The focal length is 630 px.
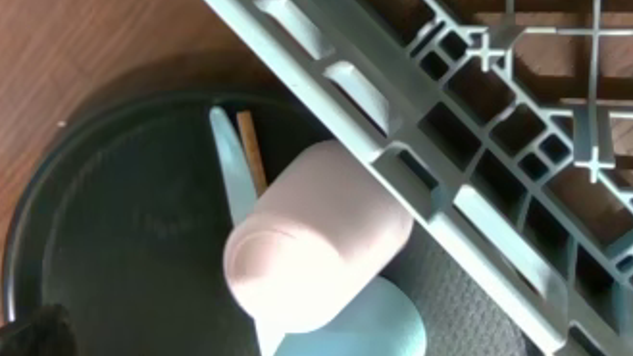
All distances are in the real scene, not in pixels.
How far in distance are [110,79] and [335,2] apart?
16.9 cm

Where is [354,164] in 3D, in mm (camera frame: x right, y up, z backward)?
(20, 7, -309)

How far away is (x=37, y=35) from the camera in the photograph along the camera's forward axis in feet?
1.305

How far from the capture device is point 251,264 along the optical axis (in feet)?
0.913

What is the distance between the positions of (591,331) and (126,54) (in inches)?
11.45

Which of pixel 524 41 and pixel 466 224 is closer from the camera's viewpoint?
pixel 466 224

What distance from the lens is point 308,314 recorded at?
278 millimetres

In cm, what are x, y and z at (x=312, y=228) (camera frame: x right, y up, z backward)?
(-0.1, -2.1, -26.7)

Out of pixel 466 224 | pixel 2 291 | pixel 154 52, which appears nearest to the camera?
pixel 466 224

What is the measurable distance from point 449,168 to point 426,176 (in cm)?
1.3

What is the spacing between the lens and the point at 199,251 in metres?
0.398

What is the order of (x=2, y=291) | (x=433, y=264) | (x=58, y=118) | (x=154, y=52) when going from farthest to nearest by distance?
(x=2, y=291), (x=58, y=118), (x=154, y=52), (x=433, y=264)

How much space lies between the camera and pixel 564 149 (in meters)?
0.283

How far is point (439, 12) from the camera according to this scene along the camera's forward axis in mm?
279

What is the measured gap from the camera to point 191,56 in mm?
360

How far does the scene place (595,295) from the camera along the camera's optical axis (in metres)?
0.272

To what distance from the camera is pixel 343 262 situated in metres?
0.269

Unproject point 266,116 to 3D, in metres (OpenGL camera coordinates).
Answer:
(-0.026, 0.034, -0.345)

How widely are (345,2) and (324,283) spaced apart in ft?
0.421

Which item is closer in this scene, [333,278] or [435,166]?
[435,166]

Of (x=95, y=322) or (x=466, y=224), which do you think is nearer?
(x=466, y=224)

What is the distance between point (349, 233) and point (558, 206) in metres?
0.101

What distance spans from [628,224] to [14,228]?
1.209ft
